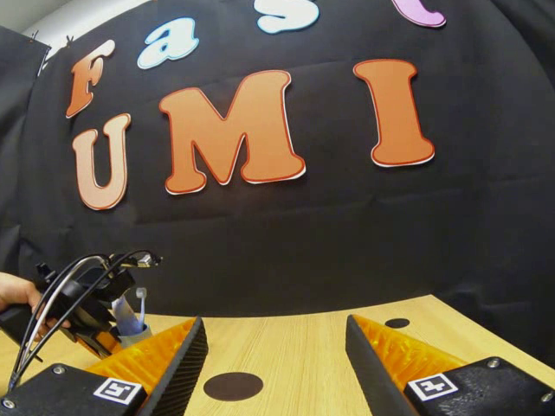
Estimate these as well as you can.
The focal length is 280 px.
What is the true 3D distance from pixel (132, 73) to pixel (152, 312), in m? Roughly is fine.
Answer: 0.85 m
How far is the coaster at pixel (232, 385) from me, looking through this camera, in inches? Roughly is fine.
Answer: About 14 in from the camera.
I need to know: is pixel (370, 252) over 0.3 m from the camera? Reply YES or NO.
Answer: YES
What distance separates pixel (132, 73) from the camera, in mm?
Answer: It's about 696 mm away.
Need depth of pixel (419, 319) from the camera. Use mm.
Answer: Maybe 487 mm.
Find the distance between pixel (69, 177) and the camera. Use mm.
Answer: 751 mm or so.
